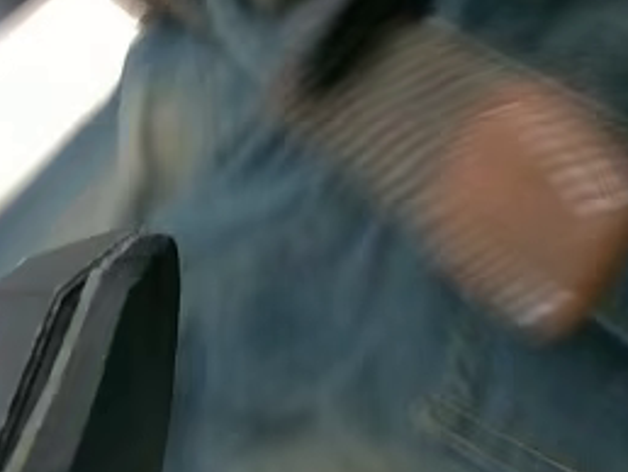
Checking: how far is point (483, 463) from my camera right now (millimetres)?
Approximately 219 millimetres
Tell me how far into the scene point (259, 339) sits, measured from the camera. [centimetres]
Approximately 31 centimetres
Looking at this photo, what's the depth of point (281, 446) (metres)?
Approximately 0.28 metres
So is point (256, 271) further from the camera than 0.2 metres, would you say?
Yes
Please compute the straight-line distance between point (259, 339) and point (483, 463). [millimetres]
Approximately 108 millimetres
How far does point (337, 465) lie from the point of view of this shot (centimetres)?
Approximately 26 centimetres
